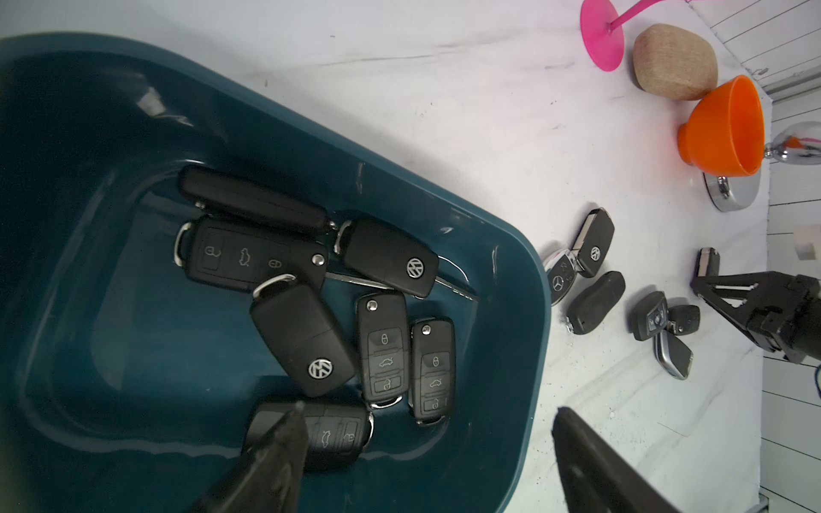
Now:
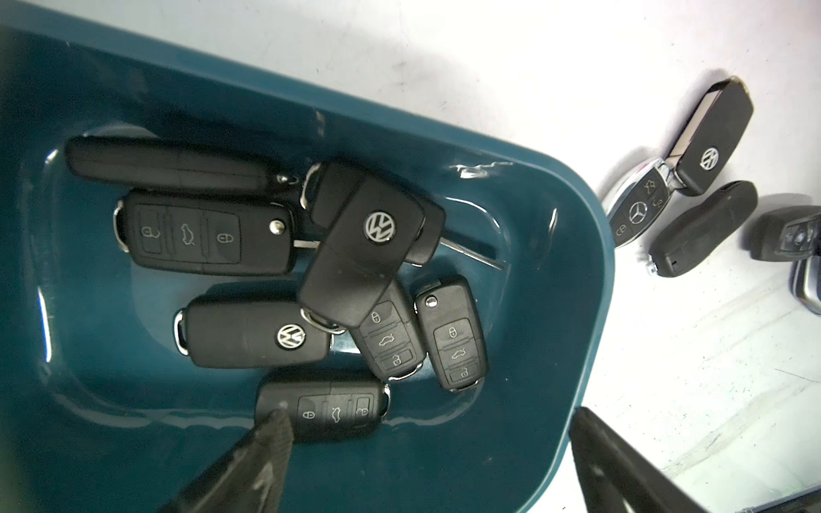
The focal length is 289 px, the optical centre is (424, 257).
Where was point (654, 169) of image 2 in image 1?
[565, 256]
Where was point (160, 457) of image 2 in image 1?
[135, 482]
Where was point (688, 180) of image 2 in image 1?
[585, 266]
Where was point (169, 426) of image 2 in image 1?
[143, 453]
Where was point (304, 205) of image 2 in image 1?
[337, 248]
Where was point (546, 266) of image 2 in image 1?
[504, 311]
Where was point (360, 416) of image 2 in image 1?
[346, 442]
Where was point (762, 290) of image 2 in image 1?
[638, 354]
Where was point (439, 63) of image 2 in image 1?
[434, 165]
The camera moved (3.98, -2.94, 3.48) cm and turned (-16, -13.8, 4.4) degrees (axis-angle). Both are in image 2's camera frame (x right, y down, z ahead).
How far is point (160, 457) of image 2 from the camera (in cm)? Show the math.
Same point in image 1: (135, 482)
Lens distortion: small, but non-square pixels can throw off triangulation
Depth: about 13.1 cm
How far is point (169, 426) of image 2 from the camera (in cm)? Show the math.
Same point in image 1: (143, 453)
Lens distortion: small, but non-square pixels can throw off triangulation
Depth: about 14.1 cm
